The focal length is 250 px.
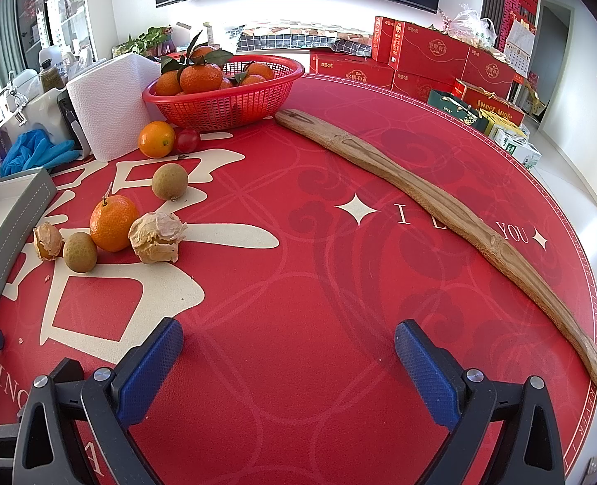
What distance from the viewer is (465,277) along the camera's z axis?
0.431ft

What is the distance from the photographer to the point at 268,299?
12.1 centimetres

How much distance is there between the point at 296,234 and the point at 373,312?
6.1 cm

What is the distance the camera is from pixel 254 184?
172 millimetres

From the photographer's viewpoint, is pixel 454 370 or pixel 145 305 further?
pixel 145 305

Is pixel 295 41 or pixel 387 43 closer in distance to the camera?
pixel 387 43

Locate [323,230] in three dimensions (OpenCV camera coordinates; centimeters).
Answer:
(1.5, -0.7, 14.8)

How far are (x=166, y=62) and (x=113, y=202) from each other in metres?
0.180

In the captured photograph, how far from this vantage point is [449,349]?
10.5cm

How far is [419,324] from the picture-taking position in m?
0.114

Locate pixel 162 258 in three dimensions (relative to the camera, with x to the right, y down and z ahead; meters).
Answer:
(-0.073, 0.008, 0.123)

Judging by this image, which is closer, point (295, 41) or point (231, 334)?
point (231, 334)

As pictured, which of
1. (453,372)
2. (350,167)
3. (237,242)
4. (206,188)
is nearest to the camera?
(453,372)

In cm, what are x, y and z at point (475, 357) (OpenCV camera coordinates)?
(9.5, 6.0, 10.1)

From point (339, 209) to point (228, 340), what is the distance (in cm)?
10.2

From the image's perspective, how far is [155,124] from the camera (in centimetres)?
17.3

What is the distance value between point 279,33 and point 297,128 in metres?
1.333

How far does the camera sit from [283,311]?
4.62 inches

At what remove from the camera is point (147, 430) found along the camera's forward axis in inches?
2.97

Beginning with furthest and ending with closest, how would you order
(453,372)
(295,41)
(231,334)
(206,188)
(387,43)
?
(295,41)
(387,43)
(206,188)
(231,334)
(453,372)

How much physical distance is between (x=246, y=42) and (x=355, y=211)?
1.431 m

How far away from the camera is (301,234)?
14.6 cm

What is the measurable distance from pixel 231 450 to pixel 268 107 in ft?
0.820
